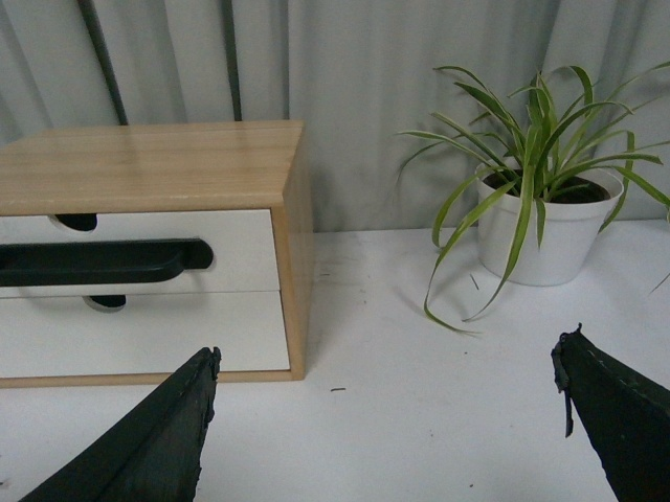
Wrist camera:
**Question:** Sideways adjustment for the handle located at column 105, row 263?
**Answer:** 19.0 centimetres to the left

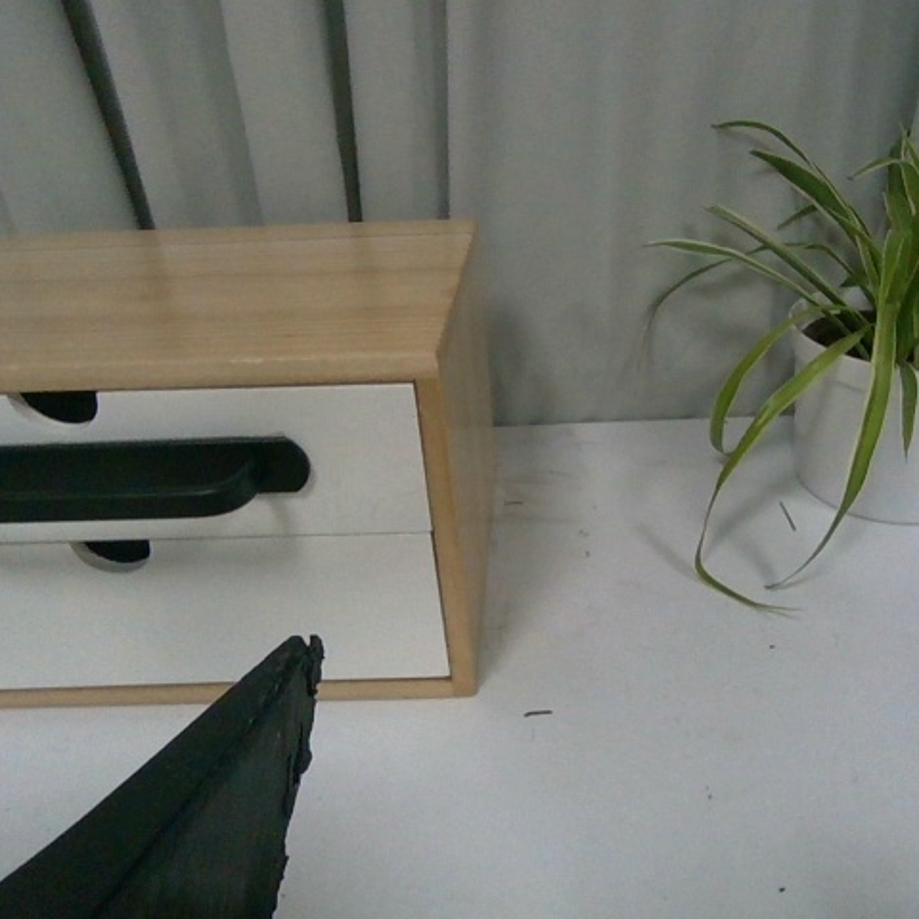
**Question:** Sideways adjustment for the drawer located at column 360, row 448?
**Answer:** 8.6 centimetres to the left

